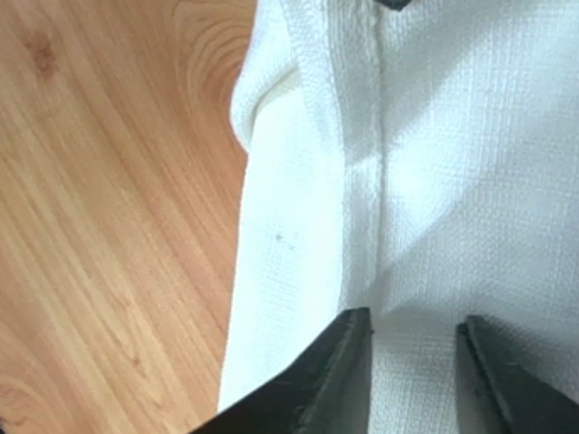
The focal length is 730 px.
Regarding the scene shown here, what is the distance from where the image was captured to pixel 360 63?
0.149 meters

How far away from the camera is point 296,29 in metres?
0.154

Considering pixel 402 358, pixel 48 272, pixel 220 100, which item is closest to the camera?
pixel 402 358

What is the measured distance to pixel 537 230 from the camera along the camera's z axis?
5.19 inches

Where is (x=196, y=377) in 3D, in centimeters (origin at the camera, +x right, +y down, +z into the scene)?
(-2.6, 4.6, 21.5)

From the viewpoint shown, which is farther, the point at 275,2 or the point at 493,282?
the point at 275,2

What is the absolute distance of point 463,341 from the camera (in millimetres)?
133

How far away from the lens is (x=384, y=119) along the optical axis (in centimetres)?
15.0

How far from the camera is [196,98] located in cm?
20.6

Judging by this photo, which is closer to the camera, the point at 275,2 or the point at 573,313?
the point at 573,313

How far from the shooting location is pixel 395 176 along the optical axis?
0.489 feet

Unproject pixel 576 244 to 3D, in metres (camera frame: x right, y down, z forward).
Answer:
(0.053, 0.005, 0.129)

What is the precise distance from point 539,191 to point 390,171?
0.032 m

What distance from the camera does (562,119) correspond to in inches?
4.98

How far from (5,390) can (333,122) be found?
18.7 centimetres

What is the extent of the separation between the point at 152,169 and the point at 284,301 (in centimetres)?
6.7

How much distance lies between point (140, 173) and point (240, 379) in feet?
0.231

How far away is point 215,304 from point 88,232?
0.057 meters

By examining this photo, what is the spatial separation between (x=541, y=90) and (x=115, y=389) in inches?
6.60

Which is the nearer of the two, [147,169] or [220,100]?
[220,100]

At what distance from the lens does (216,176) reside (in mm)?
203

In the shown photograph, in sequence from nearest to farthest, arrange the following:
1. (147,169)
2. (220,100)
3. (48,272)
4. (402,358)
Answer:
(402,358) → (220,100) → (147,169) → (48,272)

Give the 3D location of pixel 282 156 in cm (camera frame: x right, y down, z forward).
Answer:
(-0.1, -1.4, 17.1)
